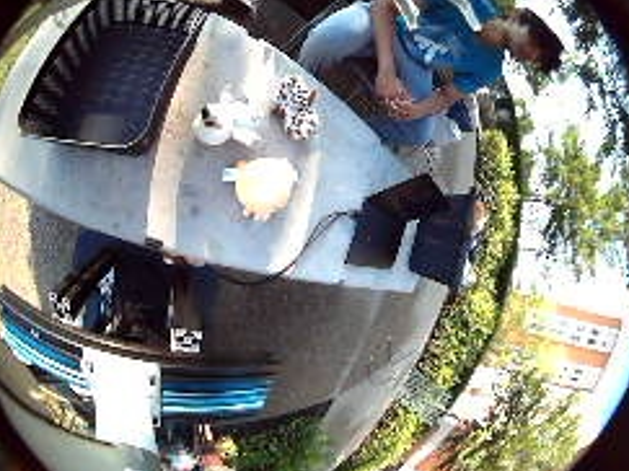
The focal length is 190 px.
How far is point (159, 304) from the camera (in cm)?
48.3
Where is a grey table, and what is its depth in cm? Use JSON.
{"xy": [353, 177], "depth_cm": 64.9}
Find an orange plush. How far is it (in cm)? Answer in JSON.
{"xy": [262, 187], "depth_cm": 37.5}
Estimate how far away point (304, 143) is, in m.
0.52
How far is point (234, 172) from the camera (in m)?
0.41
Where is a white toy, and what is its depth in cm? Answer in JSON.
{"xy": [218, 122], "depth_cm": 32.5}
